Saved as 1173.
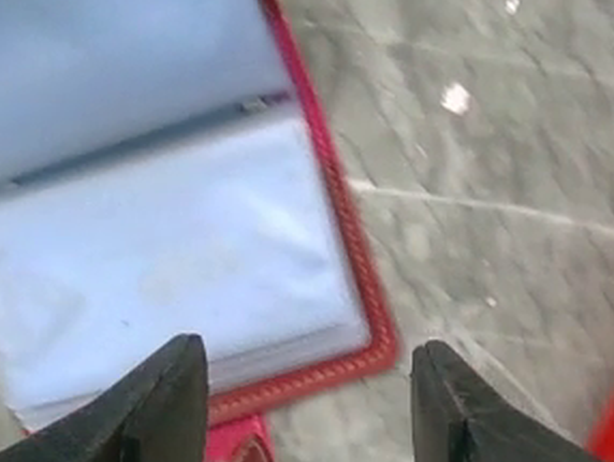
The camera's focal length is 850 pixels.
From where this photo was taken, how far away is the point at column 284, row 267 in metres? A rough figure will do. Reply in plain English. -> Depth: 0.22 m.
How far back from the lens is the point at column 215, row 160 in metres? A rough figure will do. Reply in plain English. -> Its depth is about 0.22 m.
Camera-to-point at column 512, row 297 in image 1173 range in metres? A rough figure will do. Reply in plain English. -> I'd estimate 0.22 m.
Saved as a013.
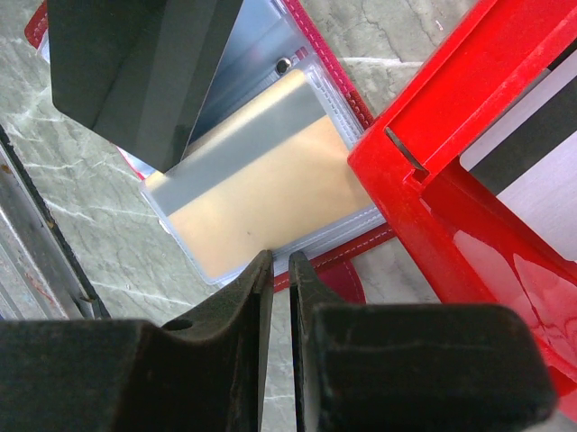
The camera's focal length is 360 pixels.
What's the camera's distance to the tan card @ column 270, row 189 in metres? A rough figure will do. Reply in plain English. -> Roughly 0.14 m.
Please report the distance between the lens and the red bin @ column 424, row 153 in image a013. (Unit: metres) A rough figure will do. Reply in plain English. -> Maybe 0.09 m.
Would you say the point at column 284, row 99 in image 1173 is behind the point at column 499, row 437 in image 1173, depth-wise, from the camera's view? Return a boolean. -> True
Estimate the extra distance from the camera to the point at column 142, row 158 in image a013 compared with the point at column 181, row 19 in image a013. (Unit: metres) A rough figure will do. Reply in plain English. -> Around 0.04 m, I think.
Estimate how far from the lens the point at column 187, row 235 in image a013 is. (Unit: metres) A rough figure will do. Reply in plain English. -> Looks like 0.16 m.
